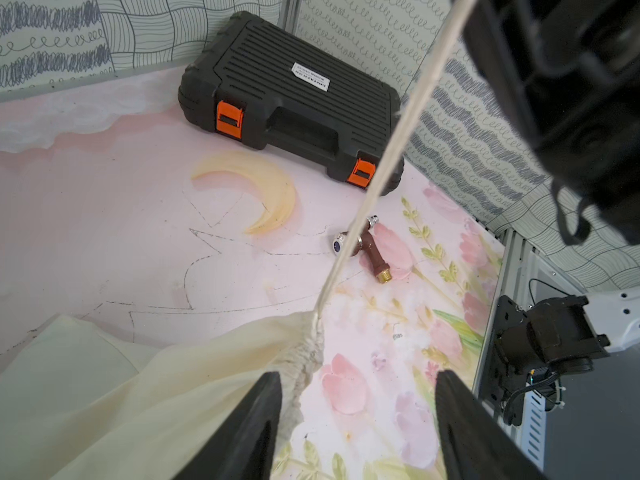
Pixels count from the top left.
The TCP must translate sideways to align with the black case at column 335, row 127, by 3.9 centimeters left.
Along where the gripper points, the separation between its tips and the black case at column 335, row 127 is 43.2 centimeters.
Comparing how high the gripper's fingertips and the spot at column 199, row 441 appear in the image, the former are higher.
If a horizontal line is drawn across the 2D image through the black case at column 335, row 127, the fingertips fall below it.
